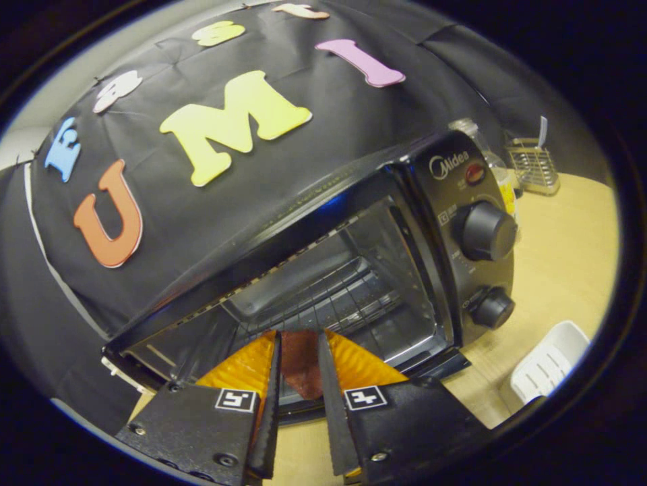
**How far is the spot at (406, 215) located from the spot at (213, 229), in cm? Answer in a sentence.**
As the crow flies, the spot at (406, 215) to the spot at (213, 229) is 49.4 cm.

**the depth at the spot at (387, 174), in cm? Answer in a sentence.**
The z-distance from the camera to the spot at (387, 174) is 9.2 cm.

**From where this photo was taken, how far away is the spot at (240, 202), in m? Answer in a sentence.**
The range from the camera to the spot at (240, 202) is 0.483 m.

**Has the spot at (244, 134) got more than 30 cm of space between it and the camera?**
yes

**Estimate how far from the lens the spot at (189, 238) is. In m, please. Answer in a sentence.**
The spot at (189, 238) sits 0.477 m from the camera.

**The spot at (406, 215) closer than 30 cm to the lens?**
yes

